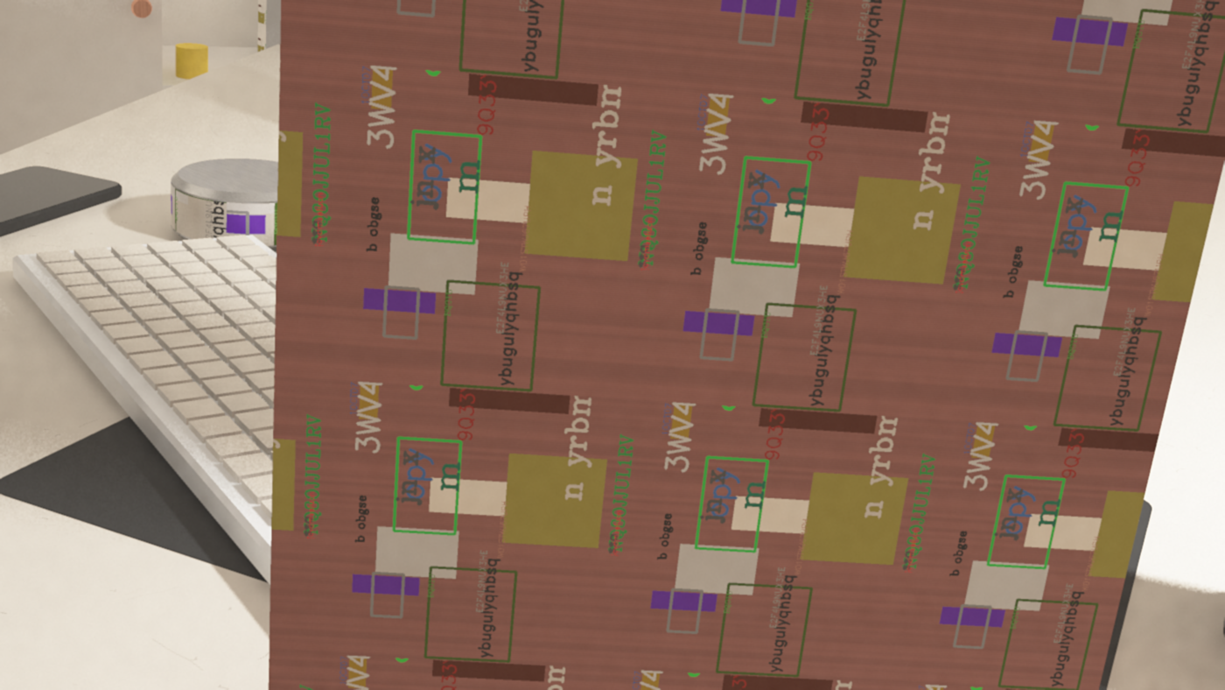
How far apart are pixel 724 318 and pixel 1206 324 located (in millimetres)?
678

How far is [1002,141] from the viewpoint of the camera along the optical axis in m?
0.315

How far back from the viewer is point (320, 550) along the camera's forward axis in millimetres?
339

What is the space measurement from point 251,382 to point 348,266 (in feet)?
1.166

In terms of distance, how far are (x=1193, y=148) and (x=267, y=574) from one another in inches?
13.45

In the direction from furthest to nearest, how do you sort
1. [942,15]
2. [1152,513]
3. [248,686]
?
1. [1152,513]
2. [248,686]
3. [942,15]

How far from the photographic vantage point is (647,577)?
0.346 m

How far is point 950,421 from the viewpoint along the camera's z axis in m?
0.337

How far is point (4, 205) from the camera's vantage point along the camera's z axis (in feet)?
2.909

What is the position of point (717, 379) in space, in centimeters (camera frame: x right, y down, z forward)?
(2.3, 0.7, 33.0)

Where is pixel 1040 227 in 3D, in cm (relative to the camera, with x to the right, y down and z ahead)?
(9.0, -2.5, 32.2)

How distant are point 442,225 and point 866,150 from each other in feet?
0.289

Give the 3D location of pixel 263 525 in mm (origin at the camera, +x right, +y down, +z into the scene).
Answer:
(-123, 64, 543)

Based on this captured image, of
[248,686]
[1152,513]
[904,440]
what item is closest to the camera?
[904,440]

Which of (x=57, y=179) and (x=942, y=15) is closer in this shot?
(x=942, y=15)

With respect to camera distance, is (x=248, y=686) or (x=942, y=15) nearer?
(x=942, y=15)

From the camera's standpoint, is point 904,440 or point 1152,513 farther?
point 1152,513

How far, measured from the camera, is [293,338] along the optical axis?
1.054 feet

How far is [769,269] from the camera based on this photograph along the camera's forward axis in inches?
12.67

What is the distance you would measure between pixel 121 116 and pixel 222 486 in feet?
2.164

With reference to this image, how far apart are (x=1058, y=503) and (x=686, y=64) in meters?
0.131

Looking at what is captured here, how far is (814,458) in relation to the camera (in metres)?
0.338

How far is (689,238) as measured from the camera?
1.045ft
